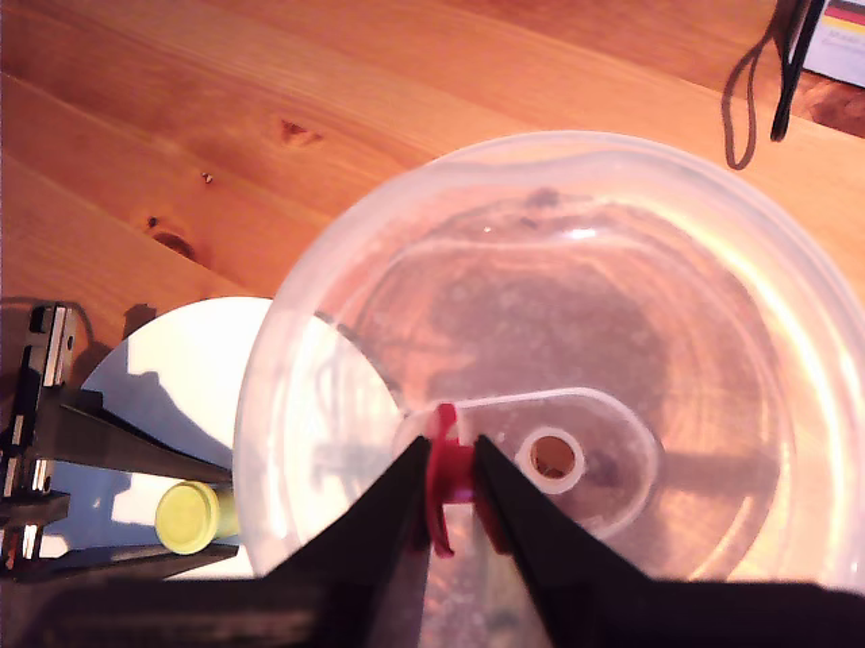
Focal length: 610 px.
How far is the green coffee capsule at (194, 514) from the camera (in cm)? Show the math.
Actual size ≈ 2.9 cm
Edge pixels: (189, 481), (200, 549)
Apparent size = √((200 − 189)² + (549 − 481)²) = 69 px
Depth = focal length × actual size / apparent size = 610 × 2.9 / 69 = 25.6 cm
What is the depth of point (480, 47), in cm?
32.6
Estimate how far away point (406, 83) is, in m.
0.333
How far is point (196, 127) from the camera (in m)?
0.365
